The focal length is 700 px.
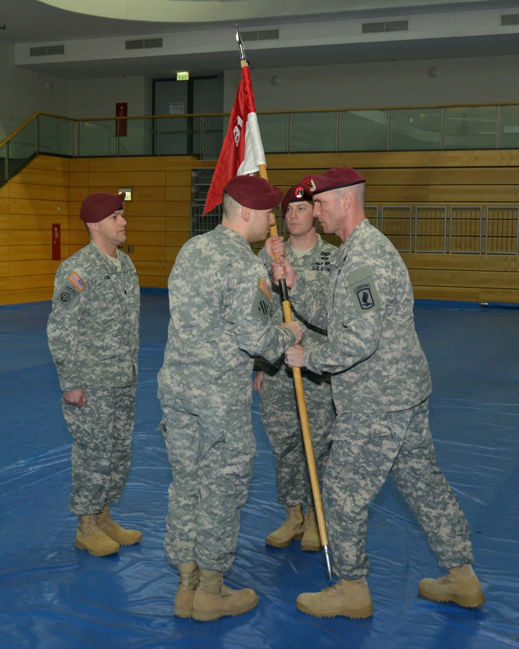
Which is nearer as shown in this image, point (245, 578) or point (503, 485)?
point (245, 578)

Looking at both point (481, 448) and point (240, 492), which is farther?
point (481, 448)

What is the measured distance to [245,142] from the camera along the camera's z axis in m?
3.46

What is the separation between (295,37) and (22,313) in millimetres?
8054

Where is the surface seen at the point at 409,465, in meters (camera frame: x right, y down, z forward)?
(0.58, 0.54, 2.69)

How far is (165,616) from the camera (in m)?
2.66

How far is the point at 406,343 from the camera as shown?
2627mm

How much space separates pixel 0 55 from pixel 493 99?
11.4 m

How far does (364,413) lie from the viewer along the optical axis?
2.59 m

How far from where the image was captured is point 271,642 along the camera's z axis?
2479 millimetres

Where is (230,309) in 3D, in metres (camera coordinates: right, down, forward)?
(-0.11, -0.06, 2.56)

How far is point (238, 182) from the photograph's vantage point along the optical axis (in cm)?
264

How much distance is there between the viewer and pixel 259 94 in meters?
17.4

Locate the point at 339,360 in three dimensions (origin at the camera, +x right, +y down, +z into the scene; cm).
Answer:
(29, 13, 256)

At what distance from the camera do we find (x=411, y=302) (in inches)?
105

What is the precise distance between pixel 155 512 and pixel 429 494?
157 centimetres

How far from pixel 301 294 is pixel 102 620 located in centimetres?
166

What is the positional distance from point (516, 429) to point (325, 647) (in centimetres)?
330

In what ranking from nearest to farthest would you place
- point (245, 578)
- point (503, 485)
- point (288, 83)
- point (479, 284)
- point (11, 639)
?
point (11, 639), point (245, 578), point (503, 485), point (479, 284), point (288, 83)

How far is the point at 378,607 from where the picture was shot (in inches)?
108

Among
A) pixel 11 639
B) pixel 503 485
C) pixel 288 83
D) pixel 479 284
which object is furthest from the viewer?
pixel 288 83

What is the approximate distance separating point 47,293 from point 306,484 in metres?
13.3

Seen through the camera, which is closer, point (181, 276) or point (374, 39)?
point (181, 276)
